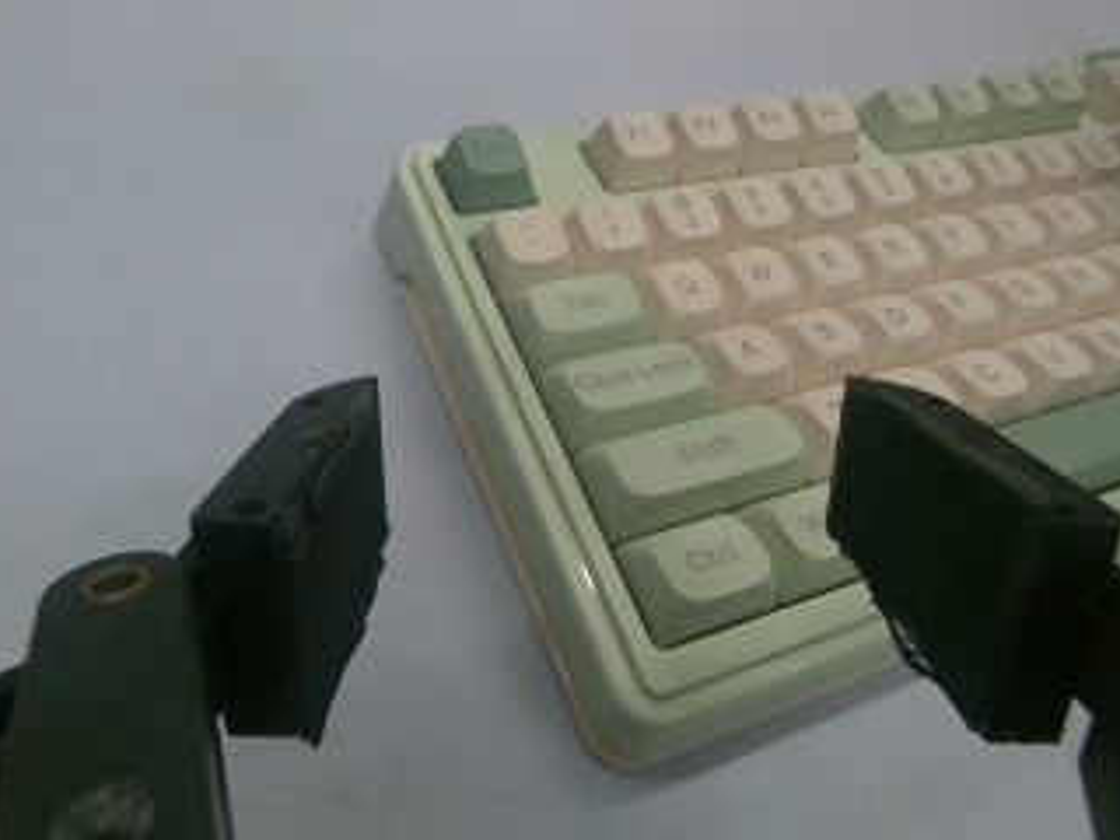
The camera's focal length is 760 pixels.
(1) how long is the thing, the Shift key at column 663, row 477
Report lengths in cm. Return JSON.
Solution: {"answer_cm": 4.1}
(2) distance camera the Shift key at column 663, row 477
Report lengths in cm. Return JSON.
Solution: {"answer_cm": 12.9}
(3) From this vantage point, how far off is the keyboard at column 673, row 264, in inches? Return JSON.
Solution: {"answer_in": 6.3}
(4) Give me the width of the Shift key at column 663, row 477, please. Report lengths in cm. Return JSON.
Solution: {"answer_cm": 1.6}
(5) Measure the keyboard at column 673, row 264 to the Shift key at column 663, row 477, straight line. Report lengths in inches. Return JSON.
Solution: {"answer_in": 2.1}
